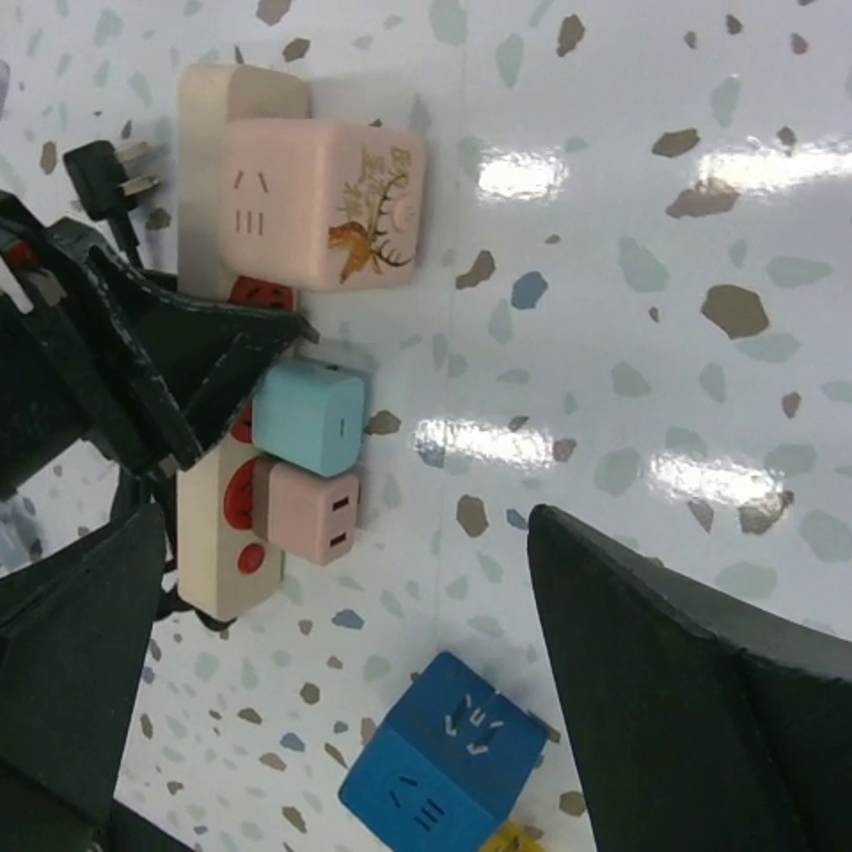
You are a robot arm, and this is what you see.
Q1. Does shifting the gripper rightward move it away from the red outlet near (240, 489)?
A1. Yes.

Q2. Is the pink cube near (320, 203) down or up from the teal plug block near (307, 400), going by the image?
A2. Up.

Q3. The pink cube near (320, 203) needs to end up where the red outlet near (240, 489) is; how far left/right, up/down and forward/back should it go by the camera's axes? I need it in centimetres.
A3. 4.1 centimeters to the left / 10.1 centimeters down / 9.3 centimeters forward.

Q4. Looking at this image, is the teal plug block near (307, 400) to the left of the gripper?
A4. Yes.

